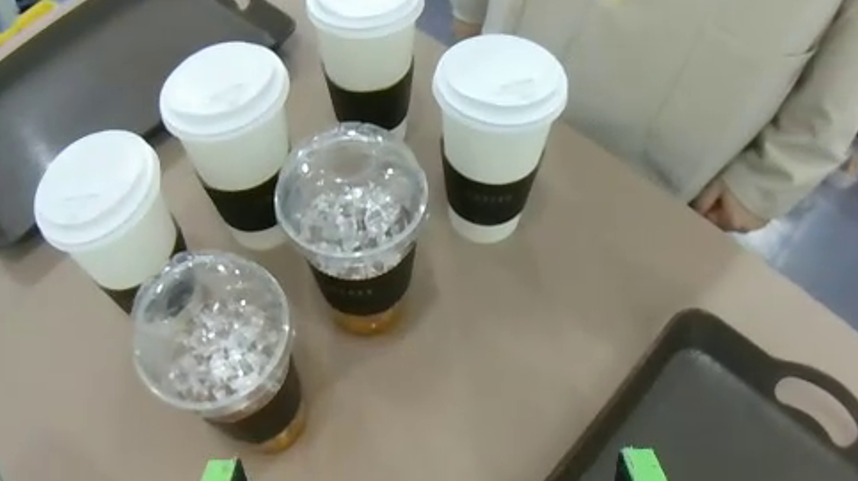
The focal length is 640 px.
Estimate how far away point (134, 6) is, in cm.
66.4
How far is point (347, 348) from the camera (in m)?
0.478
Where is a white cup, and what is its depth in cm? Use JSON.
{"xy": [498, 86], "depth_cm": 40.2}
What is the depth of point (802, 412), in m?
0.481
